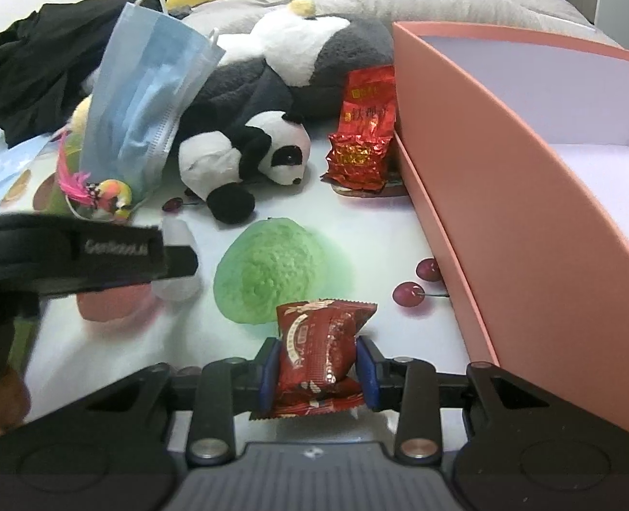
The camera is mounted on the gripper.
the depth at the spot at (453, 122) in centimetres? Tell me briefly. It's about 15.8 centimeters away.
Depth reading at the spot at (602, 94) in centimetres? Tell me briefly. It's about 24.6 centimeters away.
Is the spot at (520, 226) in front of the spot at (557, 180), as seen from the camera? no
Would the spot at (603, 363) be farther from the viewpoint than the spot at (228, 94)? no
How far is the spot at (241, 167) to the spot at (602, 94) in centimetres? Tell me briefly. roughly 36.0 centimeters
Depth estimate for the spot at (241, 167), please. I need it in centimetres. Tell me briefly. 26.4 centimeters.
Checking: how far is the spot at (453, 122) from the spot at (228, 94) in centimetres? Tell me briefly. Just about 20.0 centimeters.
